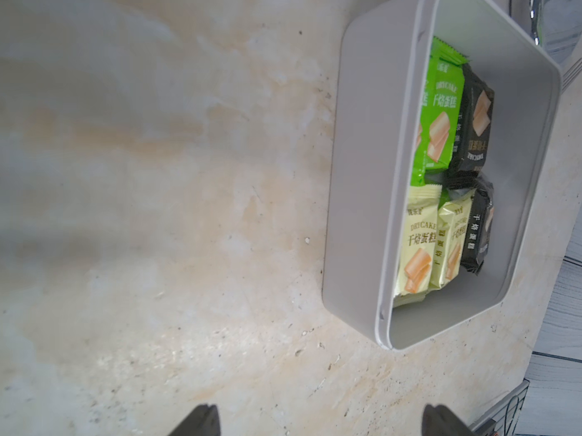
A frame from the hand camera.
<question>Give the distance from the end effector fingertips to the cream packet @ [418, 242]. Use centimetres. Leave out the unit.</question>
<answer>14.1</answer>
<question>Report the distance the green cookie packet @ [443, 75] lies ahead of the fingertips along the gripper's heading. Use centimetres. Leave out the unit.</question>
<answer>15.1</answer>
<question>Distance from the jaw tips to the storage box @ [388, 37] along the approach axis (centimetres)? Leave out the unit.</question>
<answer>10.2</answer>
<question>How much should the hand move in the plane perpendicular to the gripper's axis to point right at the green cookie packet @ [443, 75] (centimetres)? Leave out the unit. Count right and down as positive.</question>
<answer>(8.9, -10.1)</answer>
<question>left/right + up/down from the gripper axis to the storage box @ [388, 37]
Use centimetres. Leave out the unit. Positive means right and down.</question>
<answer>(3.8, -11.3)</answer>
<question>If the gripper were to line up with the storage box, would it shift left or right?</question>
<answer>right</answer>
